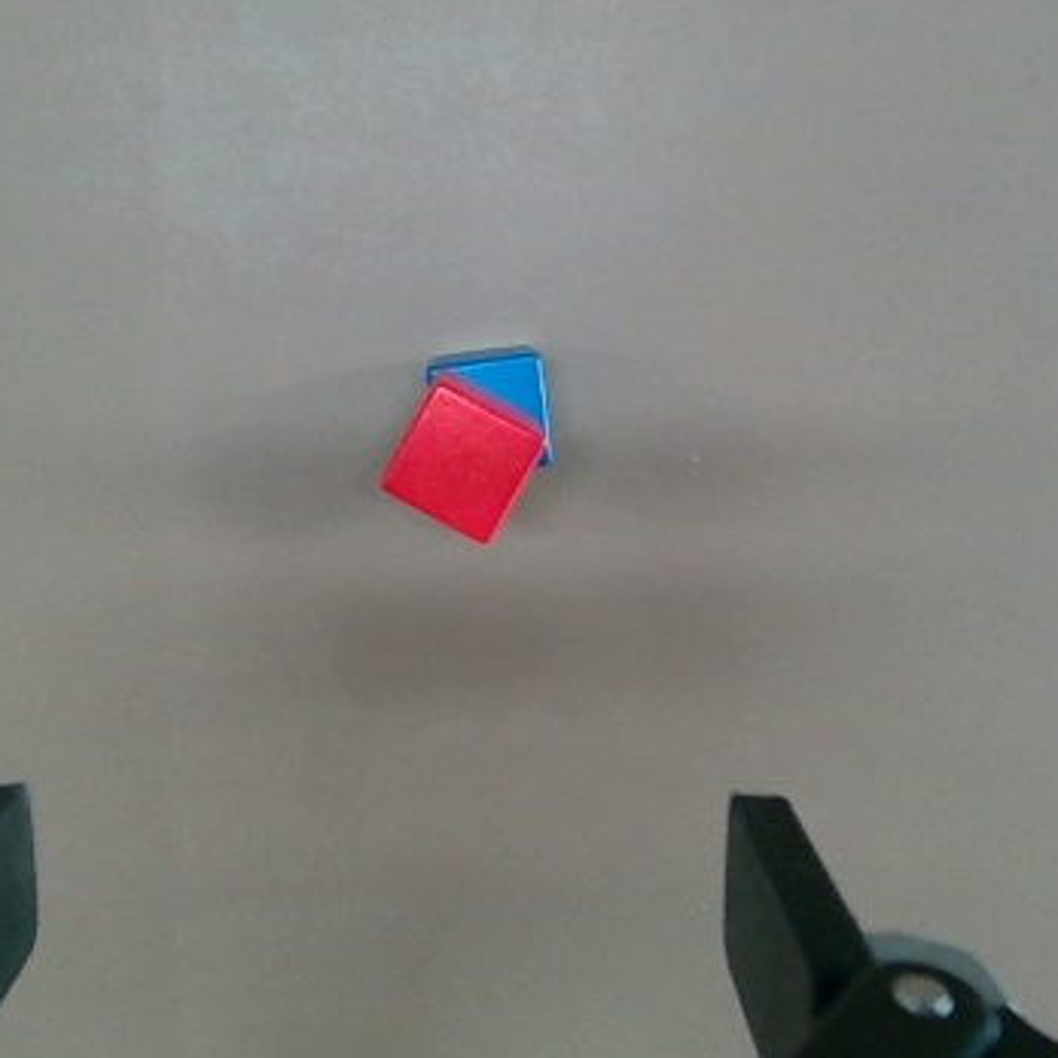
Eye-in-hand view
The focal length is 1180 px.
- Is the red block near (471,452) less than 2cm in width?
= No.
- So if the blue block near (510,376) were to go to where the red block near (471,452) is, what's that move in the camera's left/right, up/down and forward/back? (Unit: centimeters) Use signs: + is right and up and forward.
= [-1.7, -3.0, -4.2]
